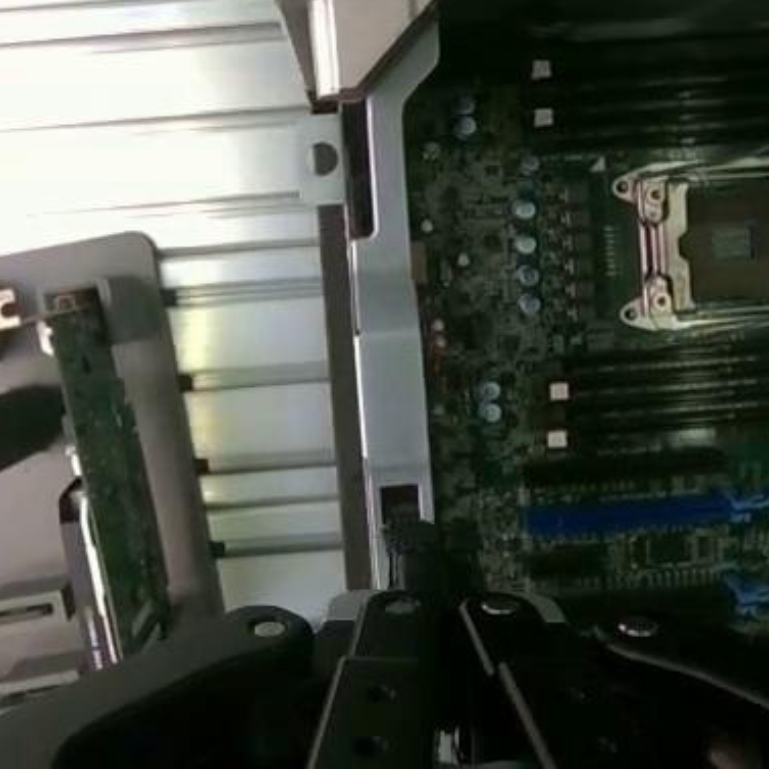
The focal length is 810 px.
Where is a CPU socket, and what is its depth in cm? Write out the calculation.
Pixel: (733, 233)
Endpoints: (724, 162), (735, 325)
Size in the image = sqrt((735 - 724)**2 + (325 - 162)**2) = 163 px
Actual size ~ 7.2 cm
Depth = focal length * actual size / size in the image = 810 * 7.2 / 163 = 35.8 cm
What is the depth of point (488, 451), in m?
0.355
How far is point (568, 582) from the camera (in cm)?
35.6
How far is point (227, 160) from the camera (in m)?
0.370
